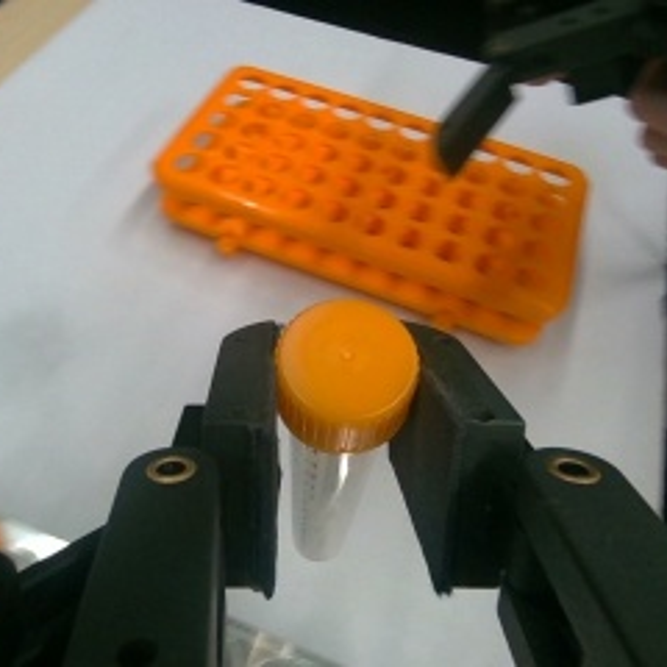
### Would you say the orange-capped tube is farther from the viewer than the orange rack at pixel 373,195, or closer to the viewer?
closer

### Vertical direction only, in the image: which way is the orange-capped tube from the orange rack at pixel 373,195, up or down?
down

